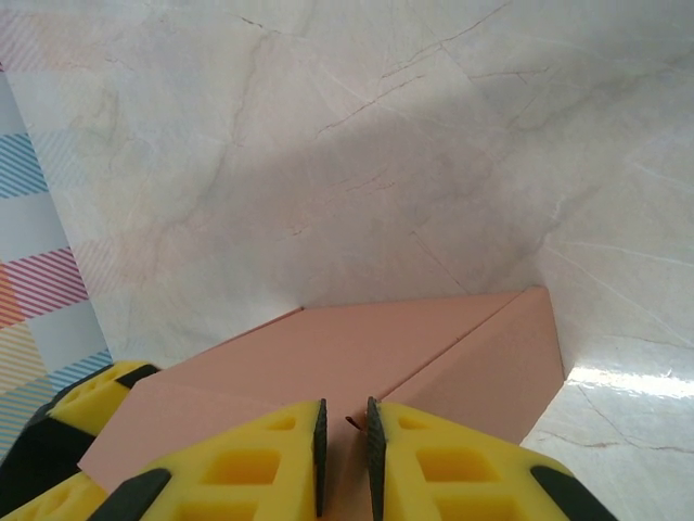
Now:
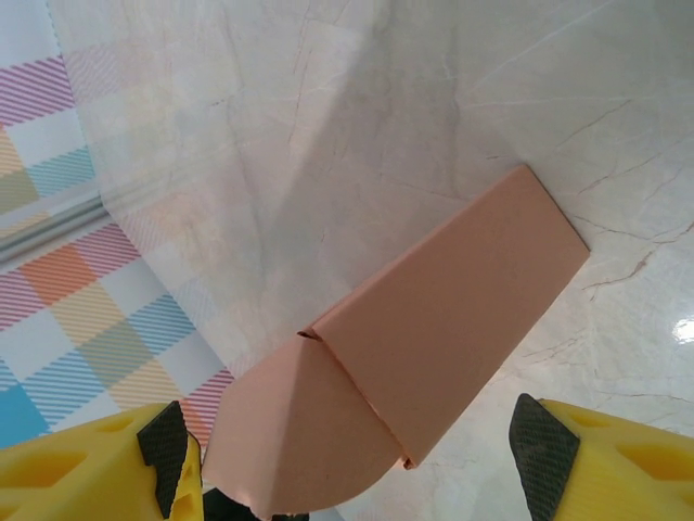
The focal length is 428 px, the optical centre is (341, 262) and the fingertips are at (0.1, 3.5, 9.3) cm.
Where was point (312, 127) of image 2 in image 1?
[364, 139]
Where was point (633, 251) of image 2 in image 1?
[603, 434]
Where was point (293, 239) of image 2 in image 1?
[257, 208]
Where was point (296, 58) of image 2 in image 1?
[397, 67]
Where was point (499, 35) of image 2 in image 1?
[630, 225]
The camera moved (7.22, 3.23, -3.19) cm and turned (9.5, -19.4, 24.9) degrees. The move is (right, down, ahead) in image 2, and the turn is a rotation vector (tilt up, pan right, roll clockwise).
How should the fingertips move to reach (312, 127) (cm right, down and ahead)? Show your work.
Match in image 1: (364, 139)
Lens distortion: small
Corrected for the turn = (364, 139) rotated by (-9.5, 19.4, -24.9) degrees = (468, 177)
Parallax in x = 468 - 312 = 156 px
Pixels from centre = 468 - 341 = 127 px
Depth = (focal length × move right - pixels from centre × move ahead) / parallax = (428 × 7.22 - 127 × (-3.19)) / 156 = (3090.16 - (-405.13)) / 156 = 3495.29 / 156 = 22.4 cm
Right of the camera = (x - centre x) × depth / focal length = (312 - 341) × 22.4 / 428 = -1.5 cm
Down from the camera = (y - centre y) × depth / focal length = (127 - 262) × 22.4 / 428 = -7.1 cm
From the fingertips = (right, down, depth) - fingertips = (-1.5, -7.1, 22.4) - (0.1, 3.5, 9.3) = (-1.6, -10.6, 13.1) cm
Between the fingers? no
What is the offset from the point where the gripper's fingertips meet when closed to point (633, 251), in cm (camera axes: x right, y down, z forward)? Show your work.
Match in image 1: (603, 434)
Lens distortion: small
Corrected for the turn = (603, 434) rotated by (-9.5, 19.4, -24.9) degrees = (1005, 376)
Parallax in x = 1005 - 633 = 372 px
Pixels from centre = 1005 - 341 = 664 px
Depth = (focal length × move right - pixels from centre × move ahead) / parallax = (428 × 7.22 - 664 × (-3.19)) / 372 = (3090.16 - (-2118.16)) / 372 = 5208.32 / 372 = 14.0 cm
Right of the camera ≈ 9.7 cm
Down from the camera ≈ -0.4 cm
From the fingertips = (right, down, depth) - fingertips = (9.7, -0.4, 14.0) - (0.1, 3.5, 9.3) = (9.6, -3.9, 4.7) cm
Between the fingers? no
